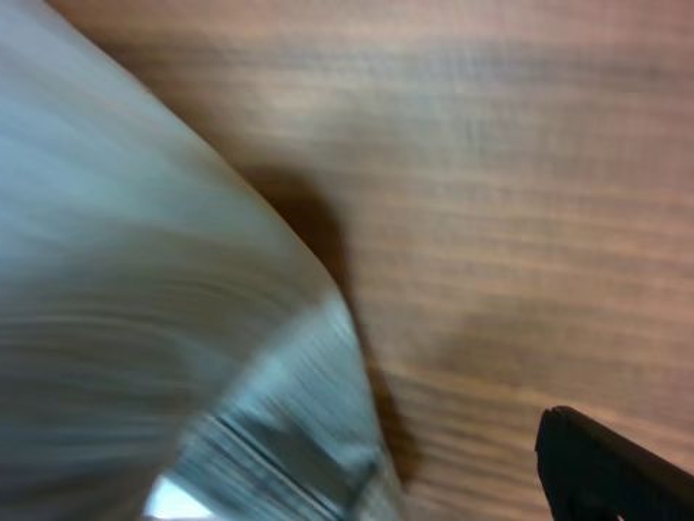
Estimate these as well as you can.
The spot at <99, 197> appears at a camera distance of 16.0 centimeters.
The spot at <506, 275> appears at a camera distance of 16.5 centimeters.
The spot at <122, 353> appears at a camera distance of 15.6 centimeters.
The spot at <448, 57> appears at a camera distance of 15.3 centimeters.
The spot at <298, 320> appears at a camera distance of 16.6 centimeters.
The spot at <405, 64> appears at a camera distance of 15.3 centimeters.
